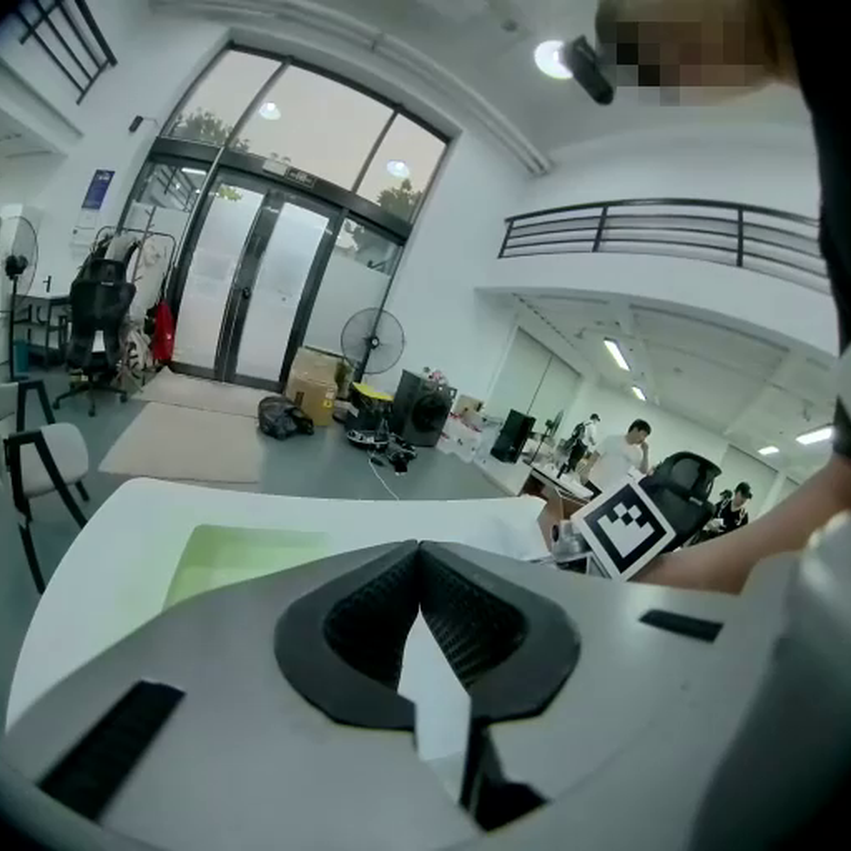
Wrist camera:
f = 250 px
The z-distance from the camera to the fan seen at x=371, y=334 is 290.9 cm.
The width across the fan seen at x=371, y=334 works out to 76.8 cm.
